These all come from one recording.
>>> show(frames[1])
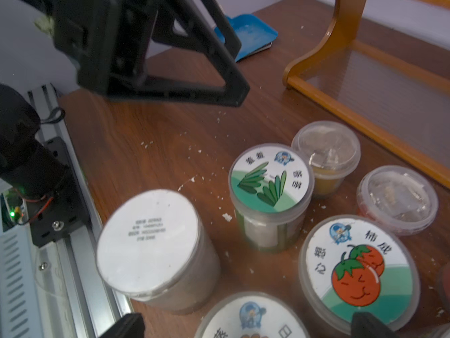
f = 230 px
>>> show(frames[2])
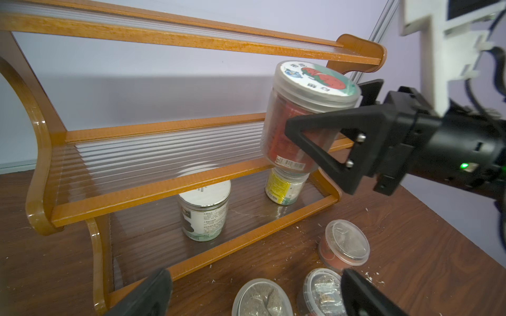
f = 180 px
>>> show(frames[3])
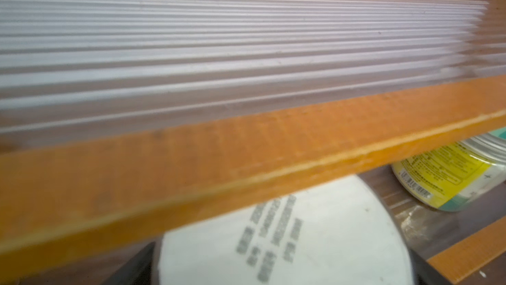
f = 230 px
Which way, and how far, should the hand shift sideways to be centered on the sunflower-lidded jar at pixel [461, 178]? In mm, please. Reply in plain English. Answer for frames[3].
Best guess: 154 mm to the right.
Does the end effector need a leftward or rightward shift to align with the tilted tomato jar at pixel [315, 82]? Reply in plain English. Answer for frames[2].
For the tilted tomato jar at pixel [315, 82], it's right.
